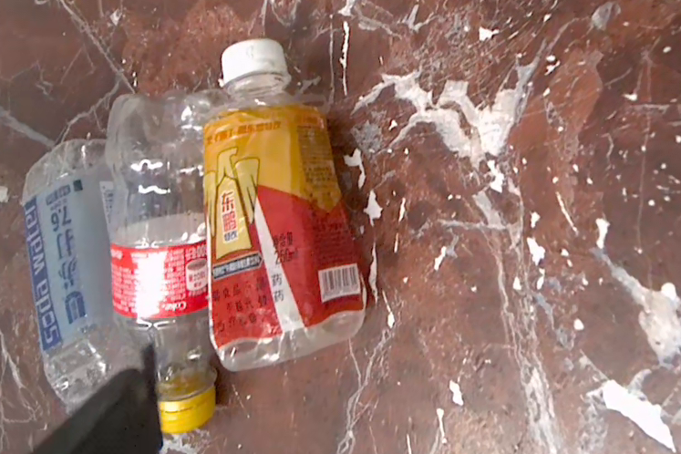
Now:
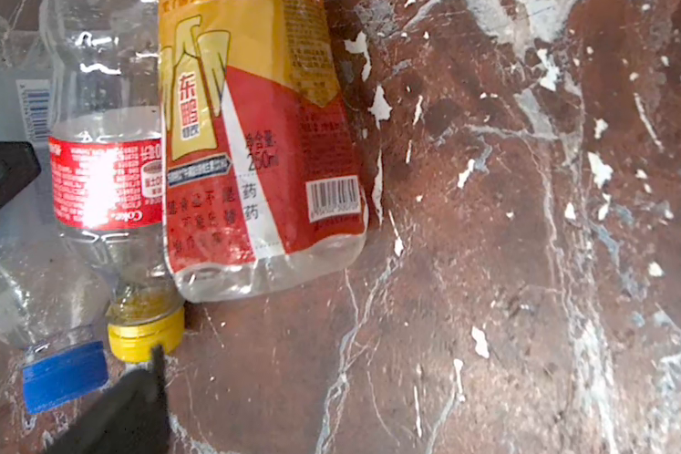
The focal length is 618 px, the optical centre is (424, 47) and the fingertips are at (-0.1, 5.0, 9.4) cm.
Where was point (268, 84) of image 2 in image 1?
[288, 196]
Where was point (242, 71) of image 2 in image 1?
[269, 188]
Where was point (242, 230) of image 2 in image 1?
[272, 310]
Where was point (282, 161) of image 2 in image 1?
[300, 256]
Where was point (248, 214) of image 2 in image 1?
[276, 297]
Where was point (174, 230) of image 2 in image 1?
[217, 313]
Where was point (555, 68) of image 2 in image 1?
[501, 175]
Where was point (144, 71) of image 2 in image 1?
[186, 187]
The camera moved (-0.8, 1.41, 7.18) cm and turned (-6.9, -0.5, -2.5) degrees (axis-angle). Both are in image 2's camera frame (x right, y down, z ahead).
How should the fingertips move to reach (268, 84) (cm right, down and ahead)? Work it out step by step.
In image 1: (288, 196)
Lens distortion: small, but non-square pixels can throw off triangulation
Depth by eye ≈ 19.5 cm
Right of the camera = (x - centre x) · depth / focal length = (268 - 424) · 19.5 / 618 = -4.9 cm
Down from the camera = (y - centre y) · depth / focal length = (84 - 47) · 19.5 / 618 = 1.2 cm
From the fingertips = (right, down, depth) - fingertips = (-4.9, 1.2, 19.5) - (-0.1, 5.0, 9.4) = (-4.8, -3.8, 10.1) cm
Would closing now pinch that exact spot? no
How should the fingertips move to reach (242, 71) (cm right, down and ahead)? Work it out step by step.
In image 1: (269, 188)
Lens distortion: small, but non-square pixels can throw off triangulation
Depth by eye ≈ 19.4 cm
Right of the camera = (x - centre x) · depth / focal length = (242 - 424) · 19.4 / 618 = -5.7 cm
Down from the camera = (y - centre y) · depth / focal length = (71 - 47) · 19.4 / 618 = 0.8 cm
From the fingertips = (right, down, depth) - fingertips = (-5.7, 0.8, 19.4) - (-0.1, 5.0, 9.4) = (-5.6, -4.2, 10.0) cm
Would closing now pinch that exact spot? no
